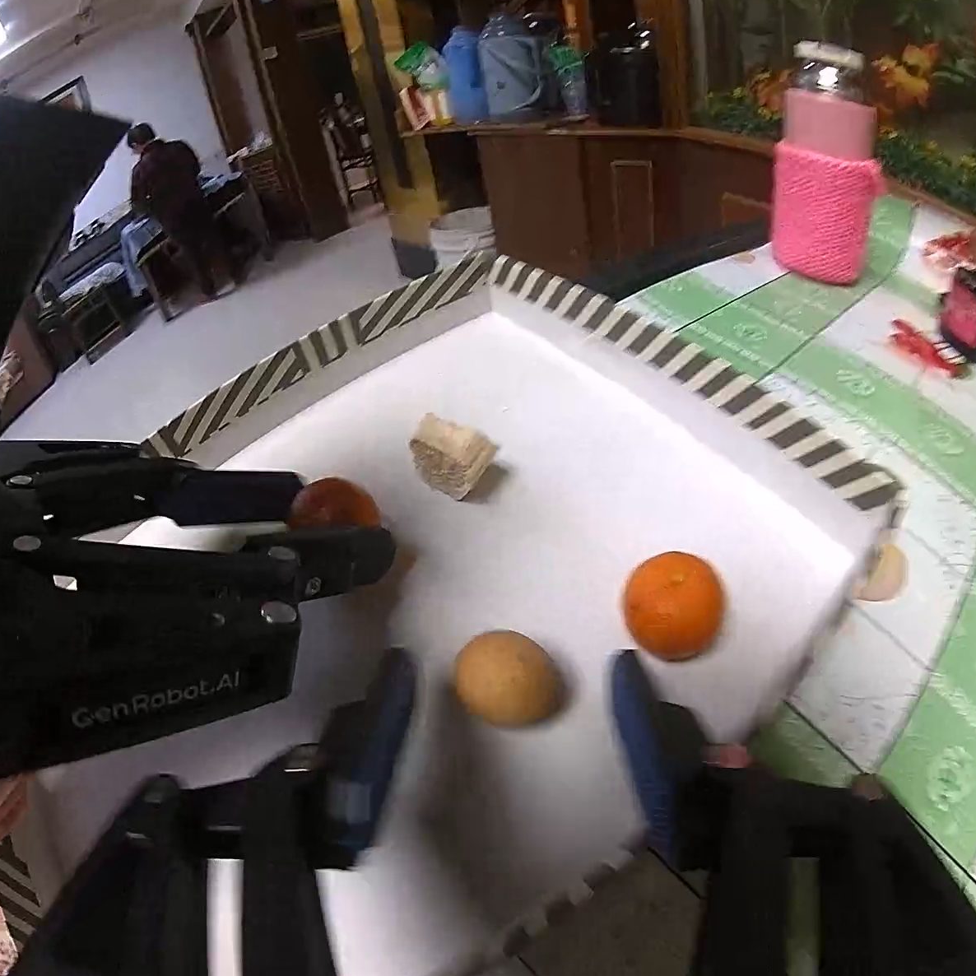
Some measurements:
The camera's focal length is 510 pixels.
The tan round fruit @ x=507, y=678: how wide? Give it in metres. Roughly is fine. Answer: 0.03
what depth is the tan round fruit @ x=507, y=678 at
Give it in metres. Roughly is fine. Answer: 0.12
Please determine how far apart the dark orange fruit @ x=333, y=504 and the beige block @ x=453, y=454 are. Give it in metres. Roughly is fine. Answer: 0.04
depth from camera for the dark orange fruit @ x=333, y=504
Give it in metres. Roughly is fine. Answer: 0.16
